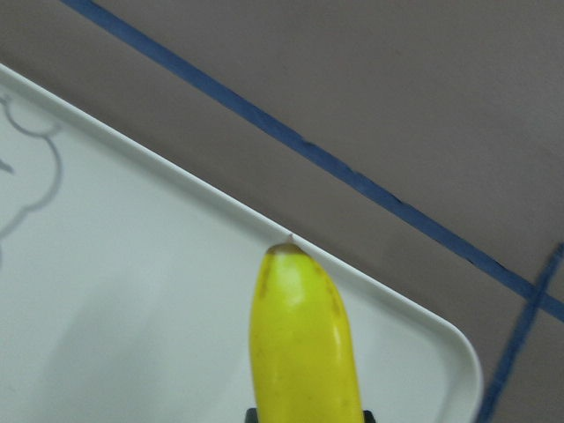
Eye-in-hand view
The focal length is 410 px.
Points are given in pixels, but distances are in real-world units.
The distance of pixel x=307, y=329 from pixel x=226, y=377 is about 14.1 centimeters.
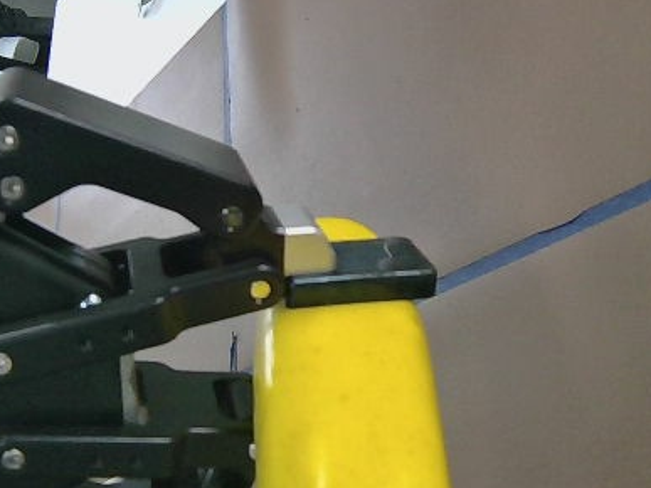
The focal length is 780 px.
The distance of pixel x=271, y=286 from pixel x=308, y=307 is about 1.0 centimeters.
